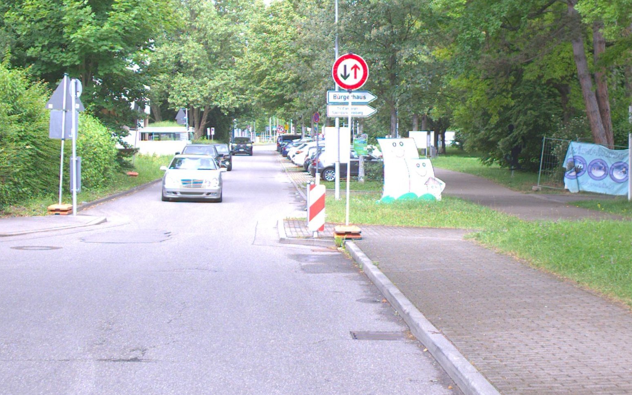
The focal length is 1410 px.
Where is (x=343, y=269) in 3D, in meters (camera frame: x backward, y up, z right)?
(-18.48, -0.94, 0.35)

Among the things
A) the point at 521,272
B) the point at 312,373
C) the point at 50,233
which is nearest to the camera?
the point at 312,373

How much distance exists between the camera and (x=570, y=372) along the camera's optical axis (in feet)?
30.1

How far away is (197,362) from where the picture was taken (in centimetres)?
1038

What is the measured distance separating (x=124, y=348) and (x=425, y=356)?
2.35 m

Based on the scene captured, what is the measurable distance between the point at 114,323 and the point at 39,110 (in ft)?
64.2

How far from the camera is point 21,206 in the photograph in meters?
29.6

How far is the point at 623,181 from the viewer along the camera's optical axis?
50795 mm

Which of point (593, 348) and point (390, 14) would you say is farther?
point (390, 14)

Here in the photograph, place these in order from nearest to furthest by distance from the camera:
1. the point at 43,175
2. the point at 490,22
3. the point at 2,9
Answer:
the point at 43,175 → the point at 490,22 → the point at 2,9

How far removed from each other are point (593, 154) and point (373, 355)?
41.8m

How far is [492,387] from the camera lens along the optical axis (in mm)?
8707

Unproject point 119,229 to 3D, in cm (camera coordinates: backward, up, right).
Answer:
(-2688, -61, -376)

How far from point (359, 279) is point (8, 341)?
6632 millimetres

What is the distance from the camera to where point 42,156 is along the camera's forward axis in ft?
103

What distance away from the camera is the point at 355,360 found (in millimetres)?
10436

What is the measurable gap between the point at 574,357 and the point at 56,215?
20.5 m

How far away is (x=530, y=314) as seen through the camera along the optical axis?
12385mm

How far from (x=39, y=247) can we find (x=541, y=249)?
794cm

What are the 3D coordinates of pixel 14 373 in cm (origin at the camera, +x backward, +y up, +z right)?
(-974, -121, -209)

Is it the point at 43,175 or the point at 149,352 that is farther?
the point at 43,175

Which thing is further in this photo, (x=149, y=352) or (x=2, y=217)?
(x=2, y=217)

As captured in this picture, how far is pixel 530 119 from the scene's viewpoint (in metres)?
60.3
